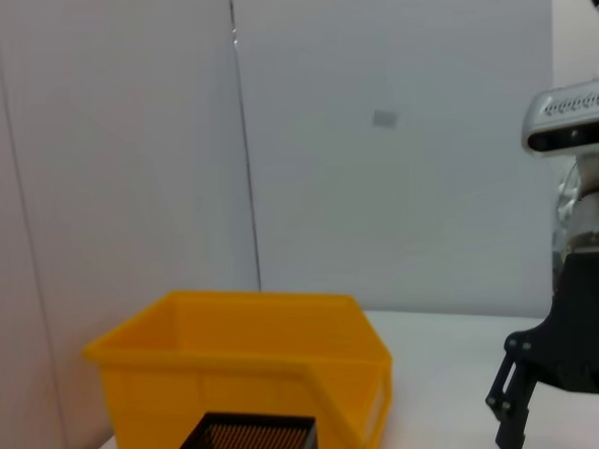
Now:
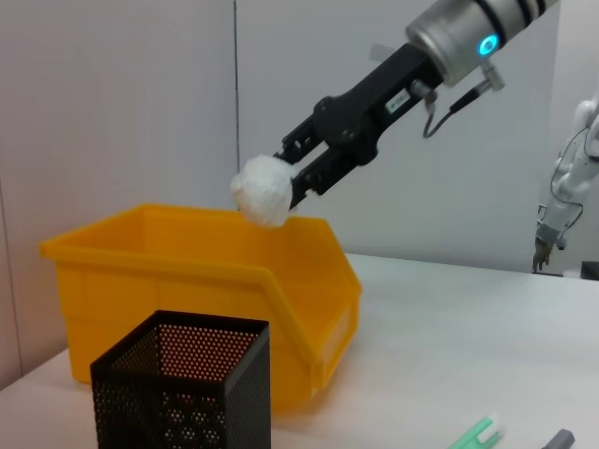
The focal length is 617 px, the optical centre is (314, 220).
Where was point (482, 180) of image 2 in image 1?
[494, 231]
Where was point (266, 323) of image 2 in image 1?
[313, 419]
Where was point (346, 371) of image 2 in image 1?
[385, 443]
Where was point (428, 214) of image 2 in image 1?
[445, 268]
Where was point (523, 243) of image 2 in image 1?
[540, 289]
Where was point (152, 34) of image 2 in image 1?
[169, 125]
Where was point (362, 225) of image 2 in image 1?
[381, 282]
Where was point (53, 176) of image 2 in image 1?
[88, 275]
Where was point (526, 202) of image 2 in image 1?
[539, 250]
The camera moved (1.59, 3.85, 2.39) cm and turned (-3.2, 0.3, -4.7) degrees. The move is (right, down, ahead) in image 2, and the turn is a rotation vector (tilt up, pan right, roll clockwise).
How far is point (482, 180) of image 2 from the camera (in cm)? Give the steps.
In image 1: (494, 231)
Lens distortion: small
With the camera's turn undone = (494, 231) rotated by (3.2, -0.3, 4.7) degrees = (490, 211)
Disparity in y = 211 − 180 = 31 px
Pixels from centre = 211 − 220 = -9 px
Depth = (focal length × move down − pixels from centre × move ahead) ÷ disparity = (617 × 3.85 − (-9) × 2.39) ÷ 31 = (2375.45 − (-21.51)) ÷ 31 = 2396.96 ÷ 31 = 77.3 cm
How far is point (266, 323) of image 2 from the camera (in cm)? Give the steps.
In image 1: (313, 419)
Lens distortion: small
With the camera's turn undone = (313, 419) rotated by (3.2, -0.3, 4.7) degrees = (295, 381)
Disparity in y = 381 − 323 = 58 px
Pixels from centre = 381 − 220 = 161 px
Depth = (focal length × move down − pixels from centre × move ahead) ÷ disparity = (617 × 3.85 − 161 × 2.39) ÷ 58 = (2375.45 − 384.79) ÷ 58 = 1990.66 ÷ 58 = 34.3 cm
